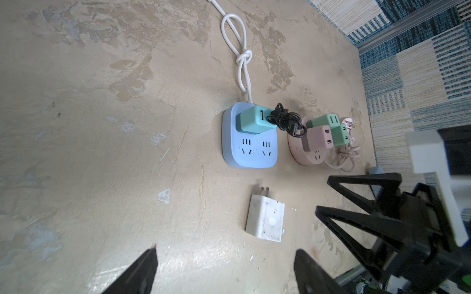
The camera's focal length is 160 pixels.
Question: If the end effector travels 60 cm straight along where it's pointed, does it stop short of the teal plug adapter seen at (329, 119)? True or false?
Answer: False

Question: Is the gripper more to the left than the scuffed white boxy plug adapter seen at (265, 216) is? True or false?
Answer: True

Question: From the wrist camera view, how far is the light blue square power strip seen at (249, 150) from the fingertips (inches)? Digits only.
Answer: 6.7

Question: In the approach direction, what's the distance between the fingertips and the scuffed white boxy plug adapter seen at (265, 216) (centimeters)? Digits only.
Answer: 11.2

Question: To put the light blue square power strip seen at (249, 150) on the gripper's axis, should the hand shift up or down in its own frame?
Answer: down

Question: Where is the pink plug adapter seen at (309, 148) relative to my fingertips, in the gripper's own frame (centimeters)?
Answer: right: 17.7, then down: 8.1, then forward: 24.7

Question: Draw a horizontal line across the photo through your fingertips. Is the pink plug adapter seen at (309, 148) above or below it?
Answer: Above

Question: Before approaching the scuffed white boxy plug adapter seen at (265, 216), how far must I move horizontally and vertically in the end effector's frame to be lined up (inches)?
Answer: right: 2.3, then down: 4.6

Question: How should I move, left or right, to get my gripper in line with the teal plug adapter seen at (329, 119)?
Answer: right

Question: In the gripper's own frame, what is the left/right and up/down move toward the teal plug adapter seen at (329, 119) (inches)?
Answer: right: 8.1, then down: 0.9

